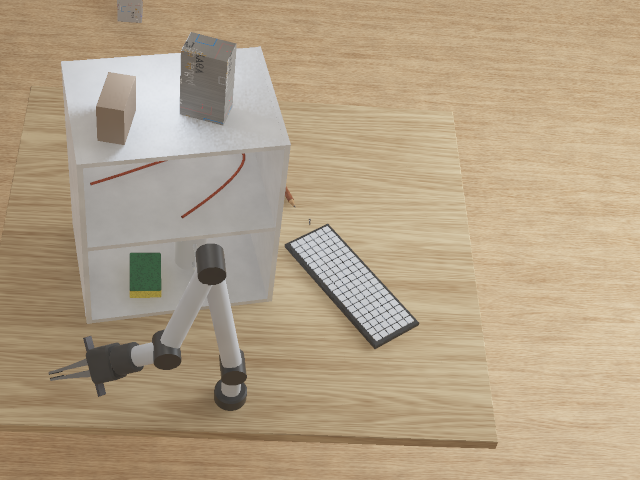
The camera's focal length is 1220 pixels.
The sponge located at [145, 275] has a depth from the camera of 2.80 m.
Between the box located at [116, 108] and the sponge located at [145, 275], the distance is 0.56 m.
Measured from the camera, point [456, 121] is 4.26 m away.
